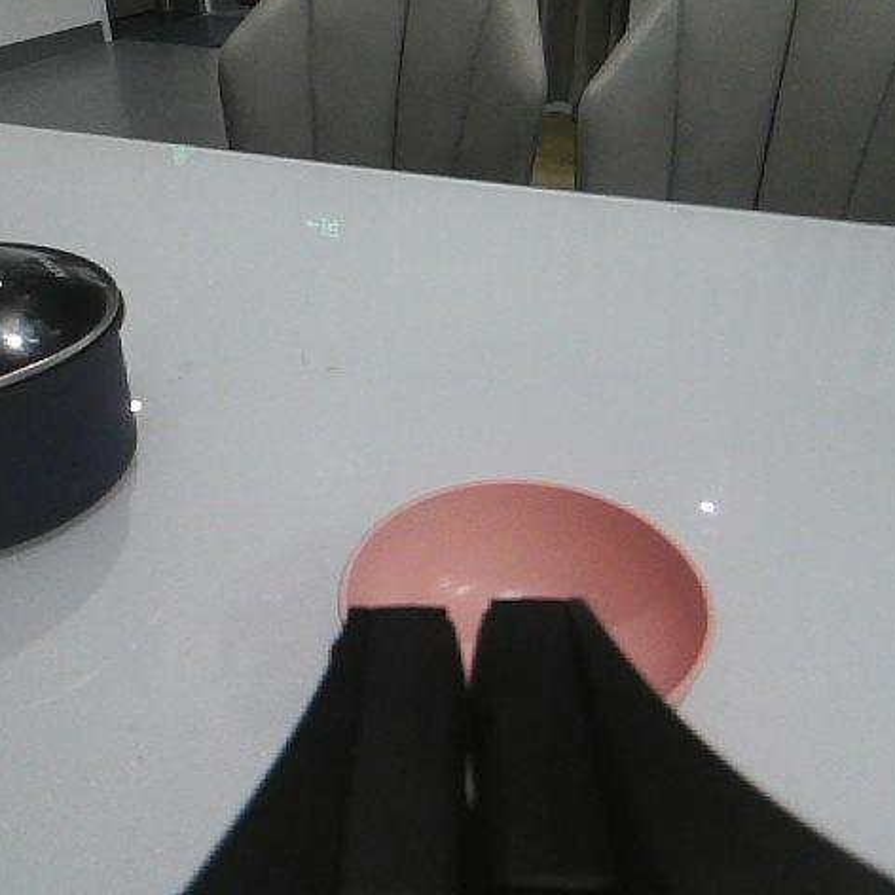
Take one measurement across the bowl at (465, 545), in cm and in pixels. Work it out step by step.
Physical span ≈ 13.2 cm
Opposite edges: (356, 550), (709, 609)
Span in pixels = √((709 − 356)² + (609 − 550)²) = 358 px
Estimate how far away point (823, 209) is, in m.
1.191
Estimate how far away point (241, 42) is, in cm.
129.7
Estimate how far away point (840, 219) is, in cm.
118.3
